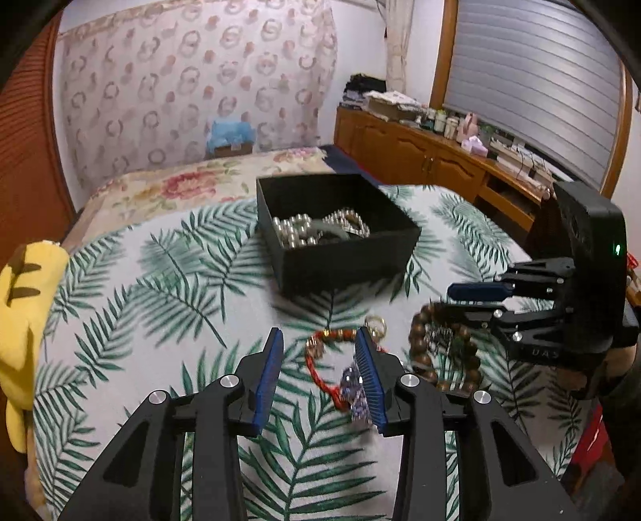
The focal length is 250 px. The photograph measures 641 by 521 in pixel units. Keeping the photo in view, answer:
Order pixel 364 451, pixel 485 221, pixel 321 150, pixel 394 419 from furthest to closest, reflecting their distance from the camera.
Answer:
pixel 321 150 > pixel 485 221 > pixel 364 451 > pixel 394 419

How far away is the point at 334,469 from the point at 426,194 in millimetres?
430

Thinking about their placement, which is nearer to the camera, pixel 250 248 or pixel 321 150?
pixel 250 248

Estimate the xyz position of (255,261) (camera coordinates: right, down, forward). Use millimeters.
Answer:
(-63, -11, 237)

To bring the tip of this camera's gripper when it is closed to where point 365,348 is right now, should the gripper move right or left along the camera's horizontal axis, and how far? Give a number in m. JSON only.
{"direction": "right", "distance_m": 0.019}

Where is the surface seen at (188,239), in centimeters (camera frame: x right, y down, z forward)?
(-14.9, -3.8, 25.0)

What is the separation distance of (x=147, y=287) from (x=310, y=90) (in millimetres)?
2156

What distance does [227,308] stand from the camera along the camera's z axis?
0.194 metres

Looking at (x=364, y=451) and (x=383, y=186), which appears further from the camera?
(x=383, y=186)

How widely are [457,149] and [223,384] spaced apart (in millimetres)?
1526

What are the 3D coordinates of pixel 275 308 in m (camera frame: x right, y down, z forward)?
(-0.036, 0.029, 0.199)

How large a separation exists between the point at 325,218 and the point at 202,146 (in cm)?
191.1

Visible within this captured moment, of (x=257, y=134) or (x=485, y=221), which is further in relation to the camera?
(x=257, y=134)

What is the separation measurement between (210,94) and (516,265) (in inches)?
82.76

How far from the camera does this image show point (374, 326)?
196 mm

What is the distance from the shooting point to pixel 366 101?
162.7cm

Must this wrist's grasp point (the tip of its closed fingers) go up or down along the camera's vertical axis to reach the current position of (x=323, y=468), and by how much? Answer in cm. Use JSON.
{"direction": "down", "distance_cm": 8.4}

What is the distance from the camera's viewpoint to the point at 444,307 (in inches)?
7.00

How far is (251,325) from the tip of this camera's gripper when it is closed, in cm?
7.6

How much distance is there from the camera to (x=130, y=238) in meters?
0.242

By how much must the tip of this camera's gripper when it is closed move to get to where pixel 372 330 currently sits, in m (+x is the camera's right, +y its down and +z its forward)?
(0.042, 0.011, 0.061)

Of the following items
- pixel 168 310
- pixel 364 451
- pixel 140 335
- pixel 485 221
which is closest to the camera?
pixel 364 451

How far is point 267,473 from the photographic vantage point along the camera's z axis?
109 mm

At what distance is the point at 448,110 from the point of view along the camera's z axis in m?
1.439

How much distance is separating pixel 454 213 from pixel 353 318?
0.966 feet

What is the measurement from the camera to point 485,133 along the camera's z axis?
3.794 ft

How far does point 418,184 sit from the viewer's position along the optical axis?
1.443 meters
